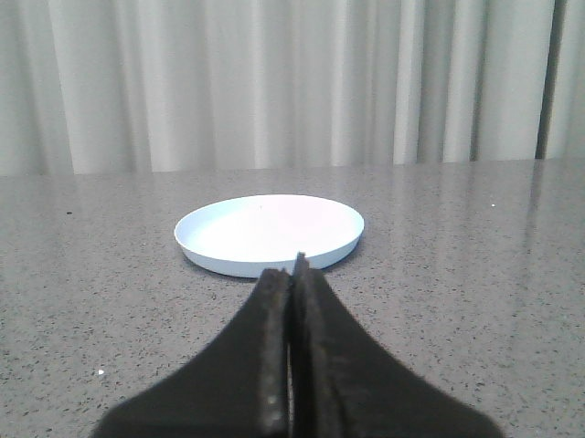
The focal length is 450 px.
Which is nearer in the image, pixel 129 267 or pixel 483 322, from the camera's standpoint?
pixel 483 322

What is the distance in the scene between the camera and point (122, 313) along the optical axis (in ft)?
1.079

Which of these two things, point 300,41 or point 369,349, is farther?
point 300,41

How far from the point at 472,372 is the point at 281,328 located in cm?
21.3

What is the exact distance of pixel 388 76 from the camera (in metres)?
0.739

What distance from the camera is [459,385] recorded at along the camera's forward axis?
249 millimetres

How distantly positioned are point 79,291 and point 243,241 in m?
0.152

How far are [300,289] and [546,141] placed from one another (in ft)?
2.642

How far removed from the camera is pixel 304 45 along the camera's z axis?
72.2 centimetres

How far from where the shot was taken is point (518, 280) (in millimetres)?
359

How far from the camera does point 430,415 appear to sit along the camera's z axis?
0.061 m

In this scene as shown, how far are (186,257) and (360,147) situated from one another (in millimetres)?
441

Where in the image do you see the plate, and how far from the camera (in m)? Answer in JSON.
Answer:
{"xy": [270, 233], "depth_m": 0.470}

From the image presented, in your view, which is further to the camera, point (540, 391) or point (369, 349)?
point (540, 391)

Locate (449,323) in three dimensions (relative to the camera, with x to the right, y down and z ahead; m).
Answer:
(0.106, 0.085, 0.306)

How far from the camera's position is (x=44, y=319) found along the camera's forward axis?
12.80 inches

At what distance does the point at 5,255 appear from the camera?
44.2 cm

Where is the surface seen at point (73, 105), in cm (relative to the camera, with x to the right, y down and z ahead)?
(-34.9, -14.8, 71.7)
